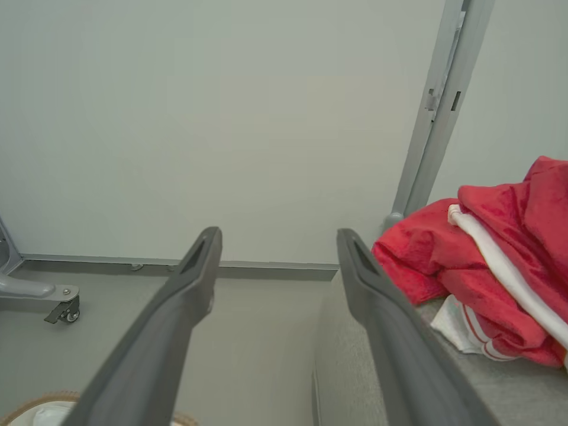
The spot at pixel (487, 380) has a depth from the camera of 232 millimetres.
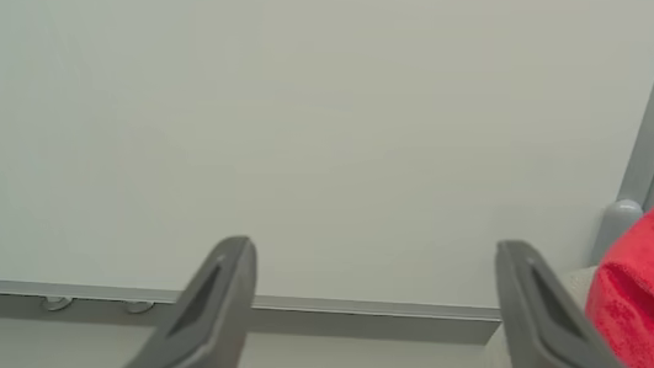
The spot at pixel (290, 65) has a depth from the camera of 582 millimetres.
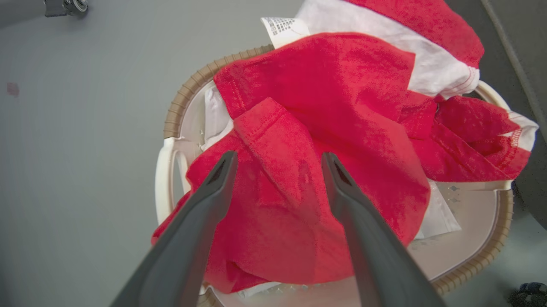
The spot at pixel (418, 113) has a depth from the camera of 212 millimetres.
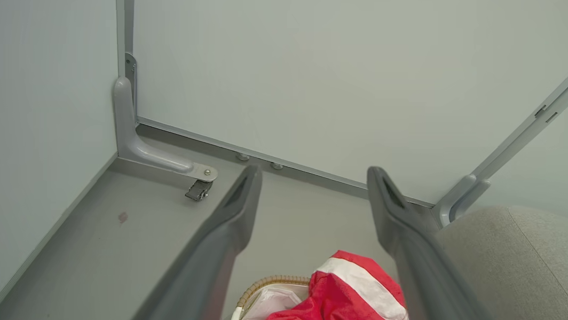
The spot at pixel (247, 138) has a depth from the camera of 718 millimetres.
